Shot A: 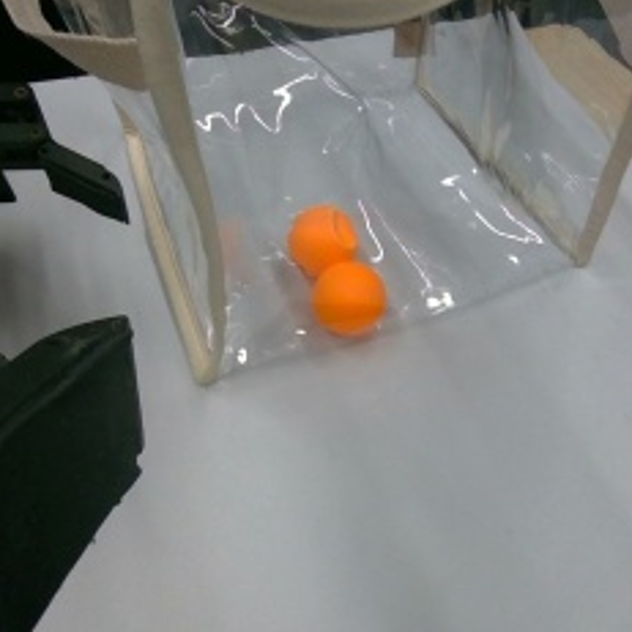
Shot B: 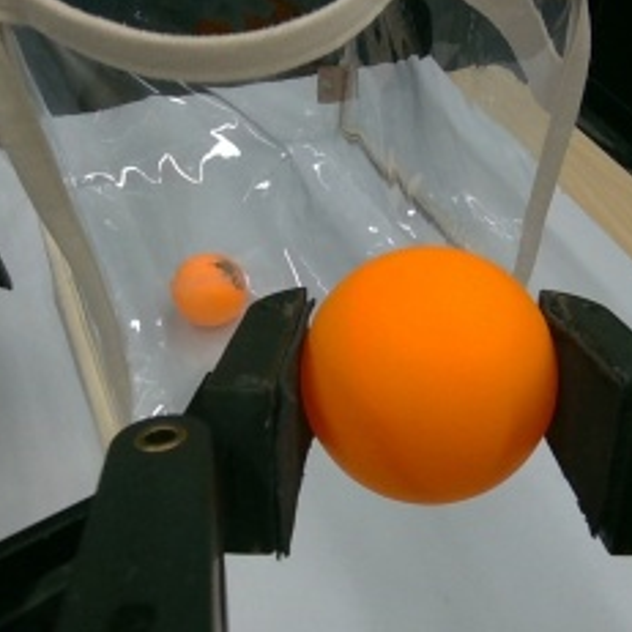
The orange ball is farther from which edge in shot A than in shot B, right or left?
left
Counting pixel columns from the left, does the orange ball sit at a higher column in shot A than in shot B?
yes
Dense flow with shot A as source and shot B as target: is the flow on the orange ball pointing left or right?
left
